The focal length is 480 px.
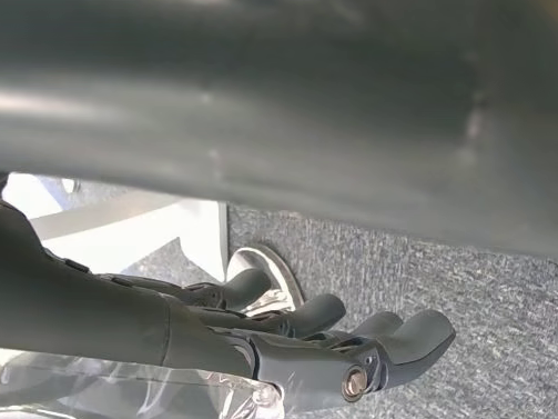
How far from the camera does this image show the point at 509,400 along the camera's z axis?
0.704 metres

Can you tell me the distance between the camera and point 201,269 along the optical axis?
55.18 inches

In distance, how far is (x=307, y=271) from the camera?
3.477 ft

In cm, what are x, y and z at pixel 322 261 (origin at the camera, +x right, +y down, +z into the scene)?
(9.4, 11.0, 101.4)

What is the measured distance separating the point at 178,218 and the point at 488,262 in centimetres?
86.5

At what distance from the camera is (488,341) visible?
0.714 metres

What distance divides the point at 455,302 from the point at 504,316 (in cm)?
8.5

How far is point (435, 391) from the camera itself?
82.3 centimetres

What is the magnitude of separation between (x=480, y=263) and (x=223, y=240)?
76.5 centimetres

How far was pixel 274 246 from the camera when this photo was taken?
1.150m

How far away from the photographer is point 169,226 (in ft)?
4.331

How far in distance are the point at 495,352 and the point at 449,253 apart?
0.538 ft

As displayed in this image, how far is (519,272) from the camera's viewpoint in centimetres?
64.5

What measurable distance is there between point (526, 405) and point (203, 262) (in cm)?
92.2

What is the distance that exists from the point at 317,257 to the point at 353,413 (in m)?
0.346

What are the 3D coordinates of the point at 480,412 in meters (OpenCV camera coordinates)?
(0.328, 0.330, 0.752)

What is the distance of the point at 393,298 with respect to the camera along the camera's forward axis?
0.862 metres

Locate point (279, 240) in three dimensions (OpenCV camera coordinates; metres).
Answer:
(0.003, 0.072, 1.129)
